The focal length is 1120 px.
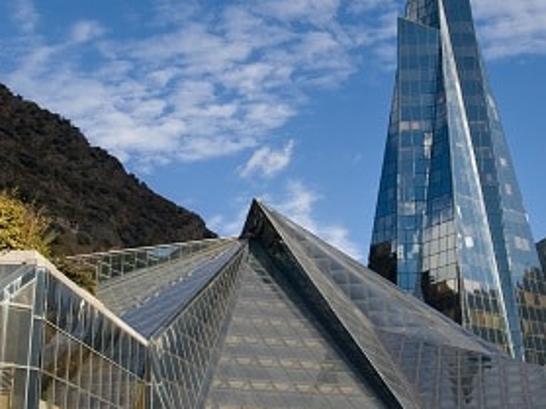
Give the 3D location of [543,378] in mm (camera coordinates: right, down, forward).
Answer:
(12922, 8339, 53159)

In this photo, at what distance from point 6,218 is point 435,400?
21.4m

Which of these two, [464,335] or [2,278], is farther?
[464,335]

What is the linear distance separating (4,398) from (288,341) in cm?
2279

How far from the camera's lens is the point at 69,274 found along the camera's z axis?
4587cm

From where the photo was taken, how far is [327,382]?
165 ft

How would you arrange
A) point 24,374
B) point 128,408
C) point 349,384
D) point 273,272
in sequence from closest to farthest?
point 24,374
point 128,408
point 349,384
point 273,272

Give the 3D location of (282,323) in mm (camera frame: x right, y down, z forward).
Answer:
(491, 5895, 55220)

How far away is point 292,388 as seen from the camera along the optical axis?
4908 centimetres

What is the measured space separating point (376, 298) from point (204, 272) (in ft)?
32.0

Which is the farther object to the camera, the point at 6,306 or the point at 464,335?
the point at 464,335

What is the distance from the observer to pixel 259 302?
57.1 m

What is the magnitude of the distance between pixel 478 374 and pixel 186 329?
1446cm

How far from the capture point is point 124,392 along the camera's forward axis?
138 ft

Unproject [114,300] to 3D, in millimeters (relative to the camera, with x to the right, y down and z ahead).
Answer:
(-8436, 5113, 59909)

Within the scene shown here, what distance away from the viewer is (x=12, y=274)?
34.1 metres

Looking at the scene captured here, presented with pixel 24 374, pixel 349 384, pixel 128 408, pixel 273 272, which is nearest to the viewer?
pixel 24 374

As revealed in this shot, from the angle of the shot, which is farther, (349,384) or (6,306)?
(349,384)

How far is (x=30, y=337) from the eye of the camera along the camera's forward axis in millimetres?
33399

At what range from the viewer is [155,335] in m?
46.0

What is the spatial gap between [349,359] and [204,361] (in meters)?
7.13

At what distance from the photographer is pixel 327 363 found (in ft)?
171

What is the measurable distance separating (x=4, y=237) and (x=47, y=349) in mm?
8755
